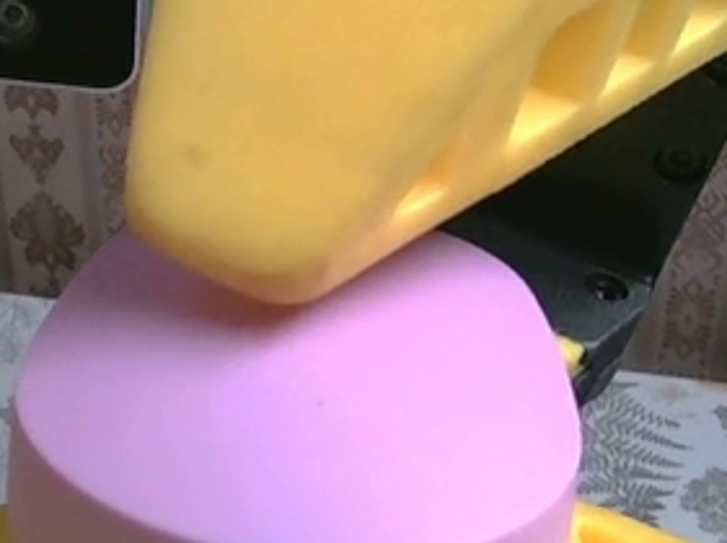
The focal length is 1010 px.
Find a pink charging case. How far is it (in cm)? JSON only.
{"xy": [293, 518], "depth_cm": 5.5}
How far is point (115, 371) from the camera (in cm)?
6.5
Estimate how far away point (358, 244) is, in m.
0.07
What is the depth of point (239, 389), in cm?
6.3
